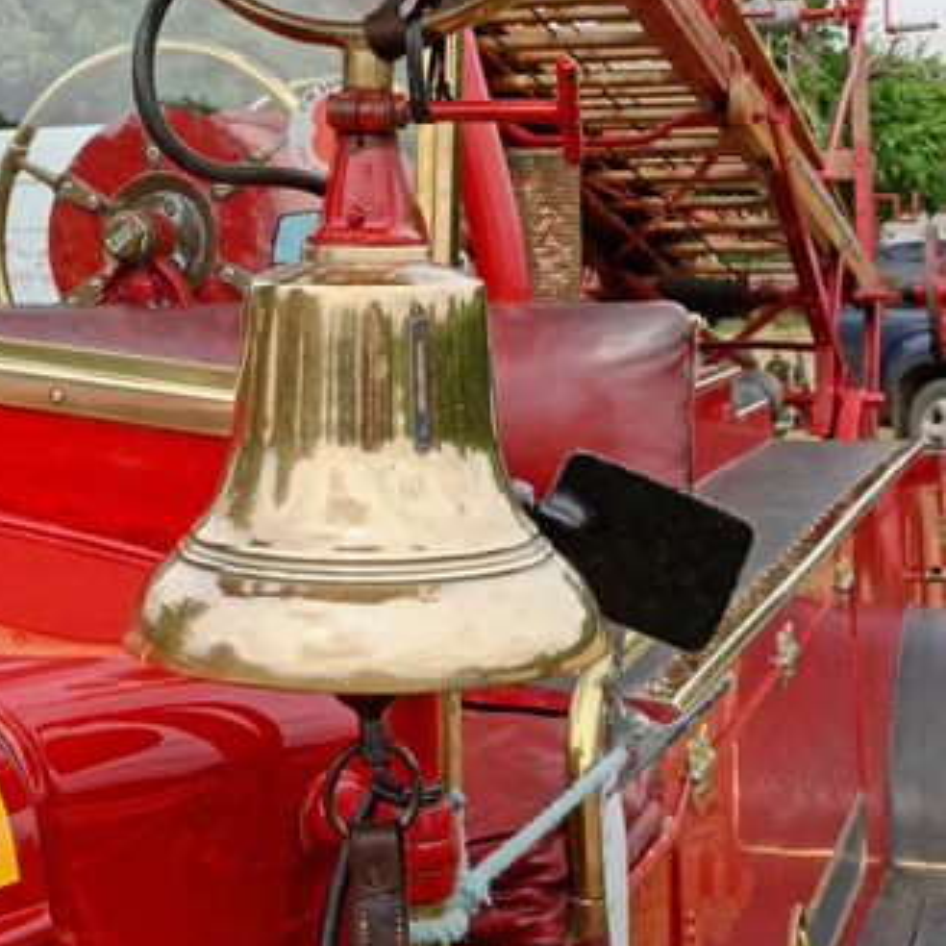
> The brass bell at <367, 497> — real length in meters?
0.32 m.
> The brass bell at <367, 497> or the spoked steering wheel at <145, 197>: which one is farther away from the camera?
The spoked steering wheel.
